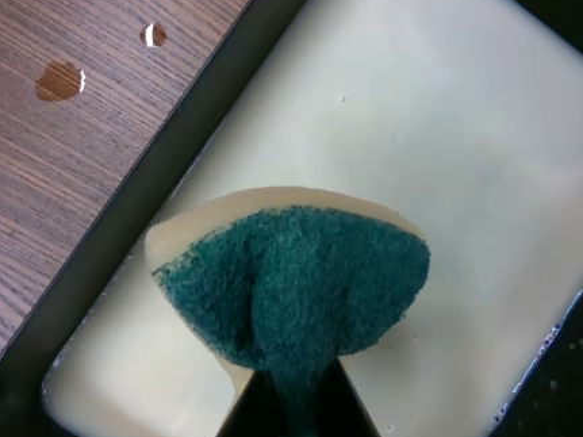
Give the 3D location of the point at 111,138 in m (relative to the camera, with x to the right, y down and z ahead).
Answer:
(-0.075, -0.033, 0.184)

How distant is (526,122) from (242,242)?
0.164 metres

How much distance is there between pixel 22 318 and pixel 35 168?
6.2cm

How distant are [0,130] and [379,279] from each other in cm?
17.3

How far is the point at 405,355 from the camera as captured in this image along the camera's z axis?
0.188m

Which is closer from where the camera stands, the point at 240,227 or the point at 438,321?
the point at 240,227

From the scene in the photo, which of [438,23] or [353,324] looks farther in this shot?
[438,23]

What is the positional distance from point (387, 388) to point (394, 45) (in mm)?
148

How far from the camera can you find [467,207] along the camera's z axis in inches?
7.45

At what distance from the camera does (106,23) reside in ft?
0.604

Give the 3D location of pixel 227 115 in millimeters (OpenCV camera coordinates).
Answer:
(-26, -42, 183)

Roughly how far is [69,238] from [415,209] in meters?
0.146

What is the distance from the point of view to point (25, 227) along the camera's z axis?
0.182 metres

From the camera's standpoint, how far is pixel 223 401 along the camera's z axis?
7.25 inches

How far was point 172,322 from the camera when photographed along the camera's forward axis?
0.182 meters

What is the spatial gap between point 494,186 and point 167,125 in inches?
5.43

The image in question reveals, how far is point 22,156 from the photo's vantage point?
182 millimetres

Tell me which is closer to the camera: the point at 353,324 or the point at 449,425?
the point at 353,324

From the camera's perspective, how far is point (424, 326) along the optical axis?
0.188m

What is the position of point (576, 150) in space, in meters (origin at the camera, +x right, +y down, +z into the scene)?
(0.127, -0.030, 0.191)

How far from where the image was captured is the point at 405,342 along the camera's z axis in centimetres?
18.8
